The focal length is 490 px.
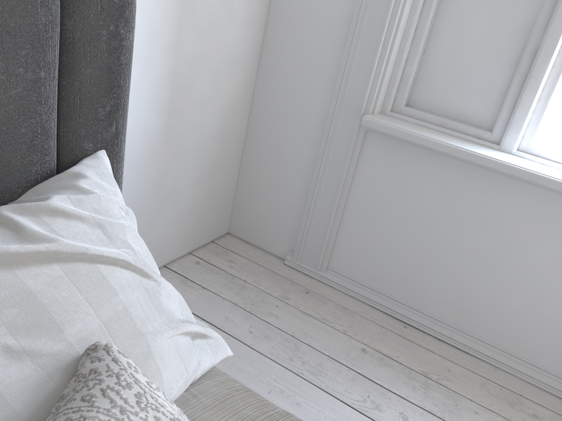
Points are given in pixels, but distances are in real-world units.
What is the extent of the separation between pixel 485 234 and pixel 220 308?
1094 mm

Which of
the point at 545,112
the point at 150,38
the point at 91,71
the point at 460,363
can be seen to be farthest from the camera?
the point at 460,363

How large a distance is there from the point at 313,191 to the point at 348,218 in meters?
0.20

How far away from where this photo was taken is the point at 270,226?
95.7 inches

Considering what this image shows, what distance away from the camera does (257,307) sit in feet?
6.66

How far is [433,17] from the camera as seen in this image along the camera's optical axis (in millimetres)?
1927

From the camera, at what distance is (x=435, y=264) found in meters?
2.05

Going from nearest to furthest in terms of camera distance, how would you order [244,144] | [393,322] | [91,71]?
[91,71], [393,322], [244,144]

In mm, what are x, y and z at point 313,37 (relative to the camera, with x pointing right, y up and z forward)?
(138, 728, 2060)

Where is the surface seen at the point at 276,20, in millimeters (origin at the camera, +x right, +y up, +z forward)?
(-18, 822, 2123)

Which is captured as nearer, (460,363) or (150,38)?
(150,38)

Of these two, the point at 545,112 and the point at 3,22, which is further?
the point at 545,112

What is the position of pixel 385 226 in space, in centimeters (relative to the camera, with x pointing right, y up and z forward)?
(45, -8, 212)

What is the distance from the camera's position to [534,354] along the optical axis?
1945mm

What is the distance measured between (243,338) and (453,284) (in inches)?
35.5

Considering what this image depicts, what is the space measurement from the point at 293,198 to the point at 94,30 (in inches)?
61.8

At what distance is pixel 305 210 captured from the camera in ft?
7.46

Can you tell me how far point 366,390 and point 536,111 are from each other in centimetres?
120

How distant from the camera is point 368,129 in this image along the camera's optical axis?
6.58 ft

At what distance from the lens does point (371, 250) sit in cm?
219

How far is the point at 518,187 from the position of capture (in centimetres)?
182

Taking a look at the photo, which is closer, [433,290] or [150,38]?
[150,38]

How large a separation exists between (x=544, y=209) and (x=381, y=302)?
79 centimetres
